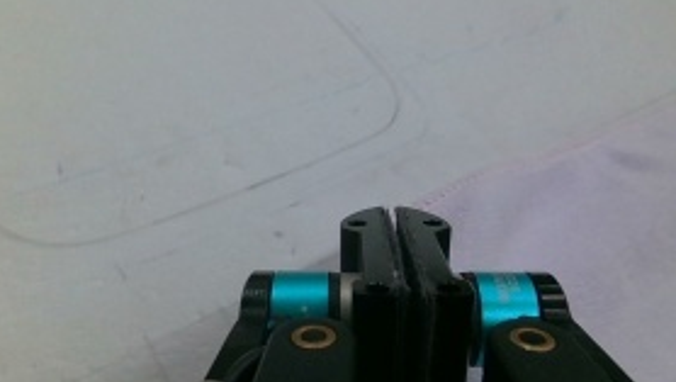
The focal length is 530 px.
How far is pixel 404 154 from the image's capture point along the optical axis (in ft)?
0.61

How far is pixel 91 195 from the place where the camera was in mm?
149

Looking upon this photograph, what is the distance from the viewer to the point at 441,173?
0.18 meters

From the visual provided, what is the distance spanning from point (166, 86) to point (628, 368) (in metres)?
0.17

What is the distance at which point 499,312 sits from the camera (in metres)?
0.08

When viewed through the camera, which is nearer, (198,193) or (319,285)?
(319,285)

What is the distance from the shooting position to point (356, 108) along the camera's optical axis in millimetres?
197

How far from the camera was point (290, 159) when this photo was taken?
0.571 feet

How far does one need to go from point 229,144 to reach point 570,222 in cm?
12.0

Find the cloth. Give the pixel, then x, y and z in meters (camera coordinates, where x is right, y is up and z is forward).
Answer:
(662, 205), at (0.124, -0.006, 0.201)

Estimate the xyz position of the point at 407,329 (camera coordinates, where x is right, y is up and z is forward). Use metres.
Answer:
(0.011, -0.023, 0.084)

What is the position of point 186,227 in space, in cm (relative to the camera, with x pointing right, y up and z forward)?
(-4.3, -1.0, 14.9)

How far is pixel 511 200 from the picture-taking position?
18.3 cm

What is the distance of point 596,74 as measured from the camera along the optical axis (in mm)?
249

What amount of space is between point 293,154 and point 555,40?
6.27 inches

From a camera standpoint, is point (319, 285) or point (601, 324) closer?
point (319, 285)

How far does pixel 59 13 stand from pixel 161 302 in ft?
0.41

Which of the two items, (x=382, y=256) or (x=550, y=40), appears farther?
(x=550, y=40)
